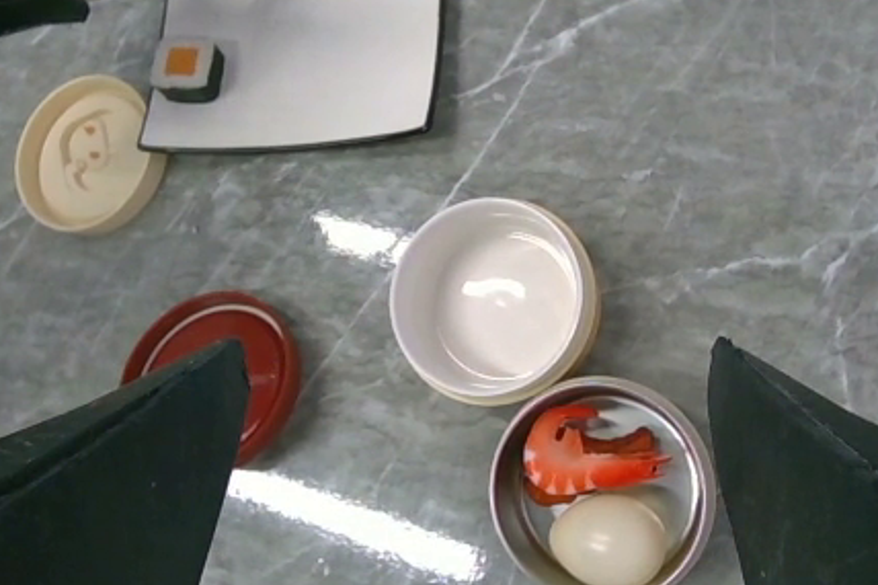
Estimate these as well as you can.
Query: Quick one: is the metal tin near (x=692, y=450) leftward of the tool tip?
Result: No.
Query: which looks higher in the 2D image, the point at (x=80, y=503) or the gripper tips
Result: In the 2D image, the gripper tips appear higher than the point at (x=80, y=503).
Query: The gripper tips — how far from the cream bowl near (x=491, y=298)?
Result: 33.3 cm in a straight line.
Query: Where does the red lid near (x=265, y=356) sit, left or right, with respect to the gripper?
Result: I'm going with left.
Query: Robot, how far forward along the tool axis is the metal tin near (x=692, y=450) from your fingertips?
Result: Roughly 11.8 cm.
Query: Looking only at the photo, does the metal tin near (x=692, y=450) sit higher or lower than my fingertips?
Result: In the photo, the metal tin near (x=692, y=450) appears lower than the fingertips.
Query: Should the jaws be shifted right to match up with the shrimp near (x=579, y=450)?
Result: Yes.
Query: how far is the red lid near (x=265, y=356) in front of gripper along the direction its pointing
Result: Roughly 19.6 cm ahead of the tips.
